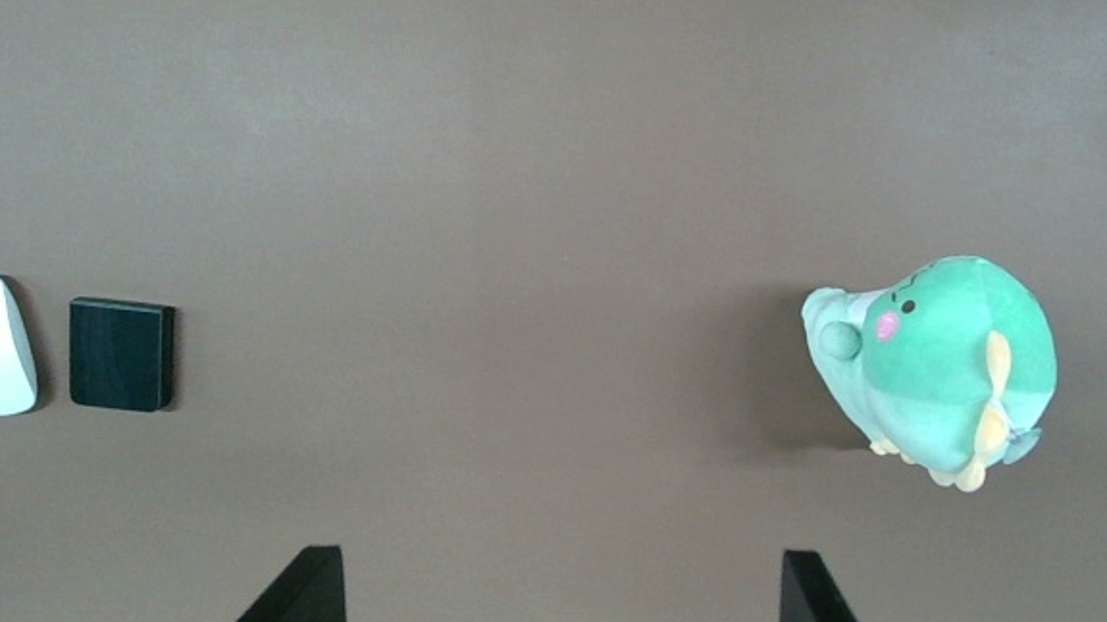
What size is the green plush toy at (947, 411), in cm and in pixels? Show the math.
Physical size ≈ 12.5 cm
Edges: (914, 274), (966, 489)
Apparent size = sqrt((966 - 914)^2 + (489 - 274)^2) = 221 px
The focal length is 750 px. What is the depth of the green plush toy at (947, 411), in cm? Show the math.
Depth = focal length * physical size / apparent size = 750 * 12.5 / 221 = 42.4 cm
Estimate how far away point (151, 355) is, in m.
0.570
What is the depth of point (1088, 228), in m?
0.562
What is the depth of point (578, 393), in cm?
58.4
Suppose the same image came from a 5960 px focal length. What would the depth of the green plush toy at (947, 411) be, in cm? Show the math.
Depth = focal length * physical size / apparent size = 5960 * 12.5 / 221 = 337.1 cm
